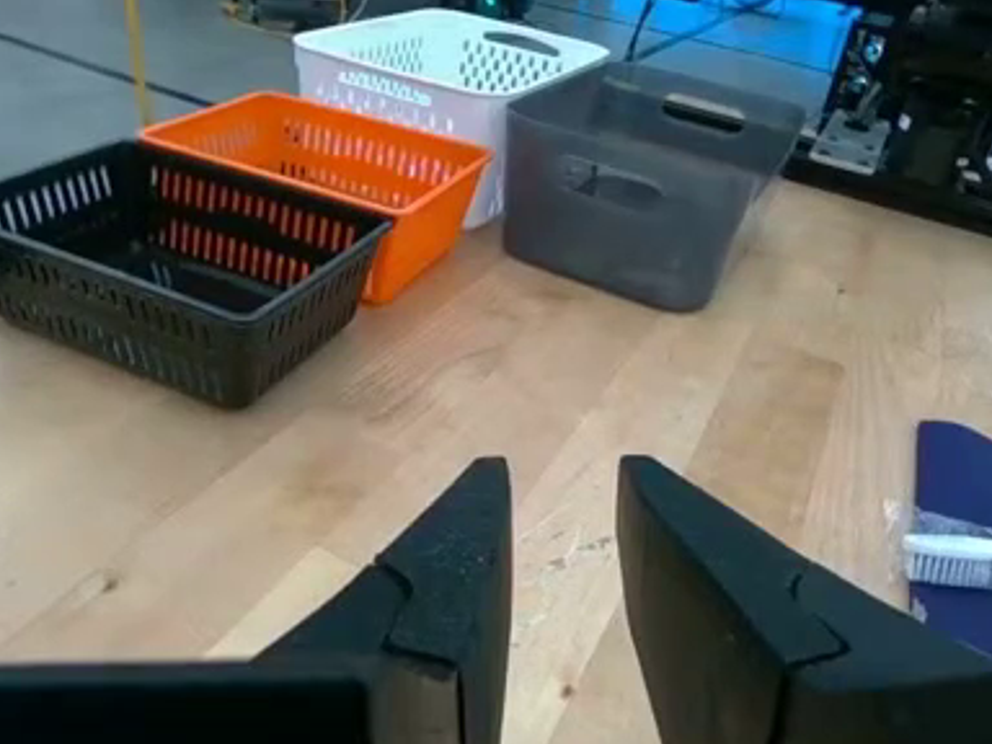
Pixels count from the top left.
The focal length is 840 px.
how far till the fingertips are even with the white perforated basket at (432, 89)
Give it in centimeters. 37.4 centimeters.
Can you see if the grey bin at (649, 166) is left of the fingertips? no
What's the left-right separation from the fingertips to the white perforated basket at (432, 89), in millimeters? My estimate is 38 millimeters left.
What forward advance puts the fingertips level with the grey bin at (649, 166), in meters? The grey bin at (649, 166): 0.318 meters.
